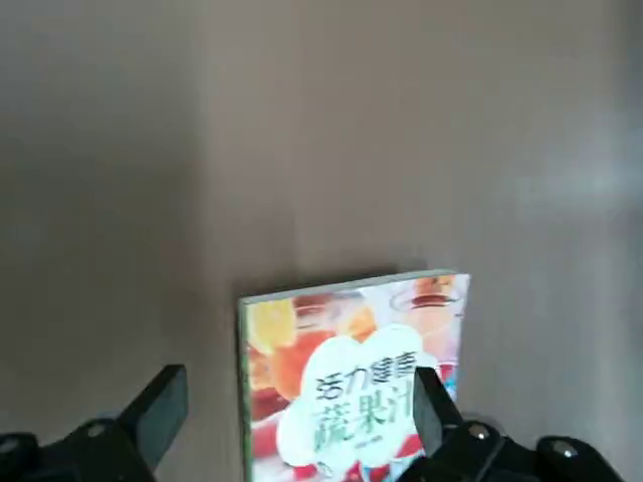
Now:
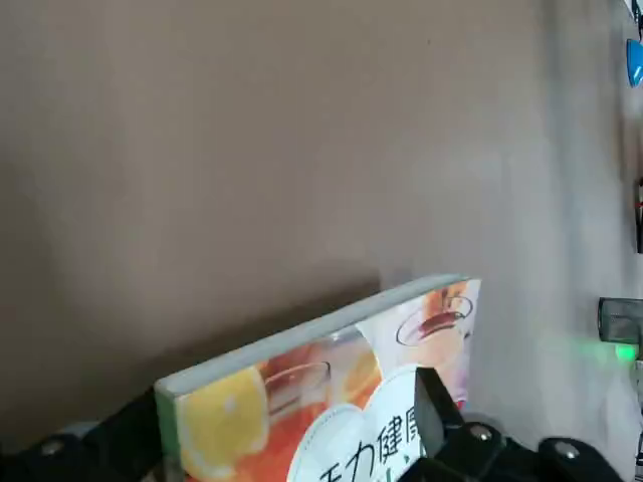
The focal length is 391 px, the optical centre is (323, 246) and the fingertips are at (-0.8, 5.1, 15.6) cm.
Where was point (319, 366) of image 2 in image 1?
[331, 308]
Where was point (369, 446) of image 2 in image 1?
[363, 369]
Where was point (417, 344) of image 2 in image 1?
[408, 312]
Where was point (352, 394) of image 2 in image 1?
[353, 332]
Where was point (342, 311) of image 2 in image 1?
[356, 278]
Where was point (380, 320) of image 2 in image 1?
[377, 289]
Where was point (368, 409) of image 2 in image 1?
[365, 345]
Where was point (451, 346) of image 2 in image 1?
[441, 320]
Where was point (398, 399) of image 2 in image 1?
[389, 345]
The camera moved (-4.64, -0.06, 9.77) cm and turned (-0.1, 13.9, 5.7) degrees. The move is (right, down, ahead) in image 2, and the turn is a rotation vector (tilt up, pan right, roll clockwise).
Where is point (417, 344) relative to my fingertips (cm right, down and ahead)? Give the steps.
Match in image 1: (408, 312)
Lens distortion: small
With the camera's turn undone = (408, 312) rotated by (0.1, -13.9, -5.7) degrees = (318, 306)
Parallax in x = 318 − 417 = -99 px
Pixels from centre = 318 − 323 = -5 px
Depth = (focal length × move right − pixels from centre × move ahead) / parallax = (391 × (-4.64) − (-5) × 9.77) / (-99) = (-1814.24 − (-48.85)) / (-99) = -1765.39 / (-99) = 17.8 cm
Right of the camera = (x − centre x) × depth / focal length = (417 − 323) × 17.8 / 391 = 4.3 cm
Down from the camera = (y − centre y) × depth / focal length = (344 − 246) × 17.8 / 391 = 4.5 cm
Offset = (right, down, depth) − fingertips = (4.3, 4.5, 17.8) − (-0.8, 5.1, 15.6) = (5.1, -0.6, 2.2) cm
Would the fingertips close on that exact spot? no
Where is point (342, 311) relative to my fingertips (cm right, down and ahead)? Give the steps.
Match in image 1: (356, 278)
Lens distortion: small
With the camera's turn undone = (356, 278) rotated by (0.1, -13.9, -5.7) degrees = (264, 279)
Parallax in x = 264 − 342 = -78 px
Pixels from centre = 264 − 323 = -59 px
Depth = (focal length × move right − pixels from centre × move ahead) / parallax = (391 × (-4.64) − (-59) × 9.77) / (-78) = (-1814.24 − (-576.43)) / (-78) = -1237.81 / (-78) = 15.9 cm
Right of the camera = (x − centre x) × depth / focal length = (342 − 323) × 15.9 / 391 = 0.8 cm
Down from the camera = (y − centre y) × depth / focal length = (311 − 246) × 15.9 / 391 = 2.6 cm
Offset = (right, down, depth) − fingertips = (0.8, 2.6, 15.9) − (-0.8, 5.1, 15.6) = (1.6, -2.5, 0.3) cm
Would the fingertips close on that exact spot? no
